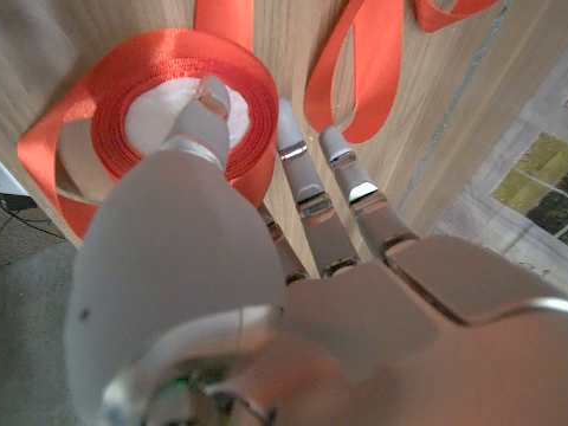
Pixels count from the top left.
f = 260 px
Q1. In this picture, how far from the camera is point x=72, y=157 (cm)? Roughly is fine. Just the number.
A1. 15

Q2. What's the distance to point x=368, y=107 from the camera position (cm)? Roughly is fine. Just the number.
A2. 25

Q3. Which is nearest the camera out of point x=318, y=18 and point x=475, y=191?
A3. point x=318, y=18

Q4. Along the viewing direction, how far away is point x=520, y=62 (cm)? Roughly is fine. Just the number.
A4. 43

